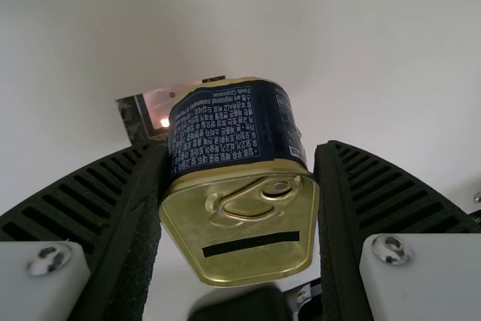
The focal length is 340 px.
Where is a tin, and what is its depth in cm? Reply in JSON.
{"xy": [257, 257], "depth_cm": 13.3}
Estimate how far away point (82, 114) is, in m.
0.203
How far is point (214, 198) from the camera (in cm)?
11.5
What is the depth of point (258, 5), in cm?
21.1
